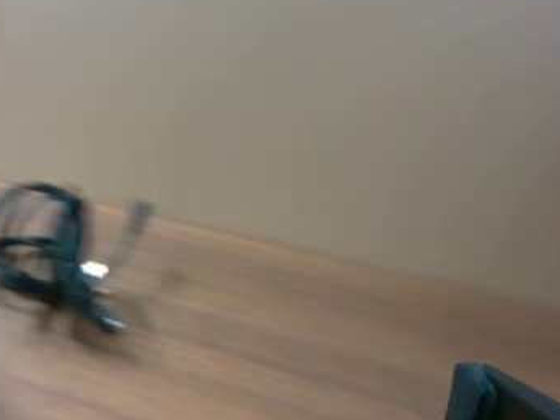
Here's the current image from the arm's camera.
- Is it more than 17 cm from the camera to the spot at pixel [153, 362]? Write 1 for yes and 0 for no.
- 1
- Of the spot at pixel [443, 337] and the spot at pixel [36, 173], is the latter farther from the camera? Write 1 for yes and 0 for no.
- 1
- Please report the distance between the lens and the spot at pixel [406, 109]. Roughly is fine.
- 59 cm
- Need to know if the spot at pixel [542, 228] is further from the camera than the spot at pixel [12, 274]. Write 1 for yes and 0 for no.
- 1
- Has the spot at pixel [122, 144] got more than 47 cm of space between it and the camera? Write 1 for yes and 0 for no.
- 1
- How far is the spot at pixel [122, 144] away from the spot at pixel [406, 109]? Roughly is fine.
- 34 cm
